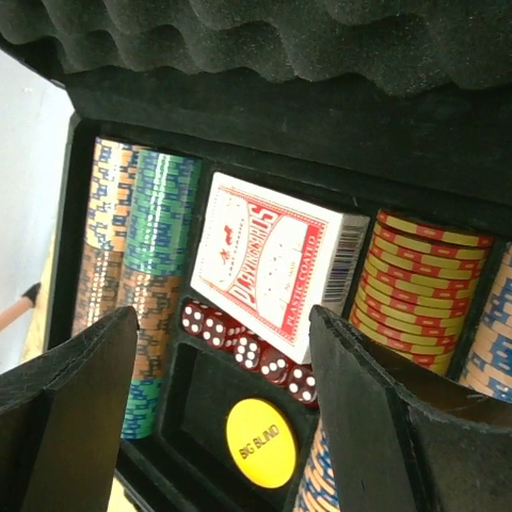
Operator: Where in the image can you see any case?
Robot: x=82, y=181
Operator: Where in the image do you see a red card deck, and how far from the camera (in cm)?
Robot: x=273, y=262, 21.5 cm
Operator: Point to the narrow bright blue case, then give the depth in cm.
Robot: Narrow bright blue case not visible.
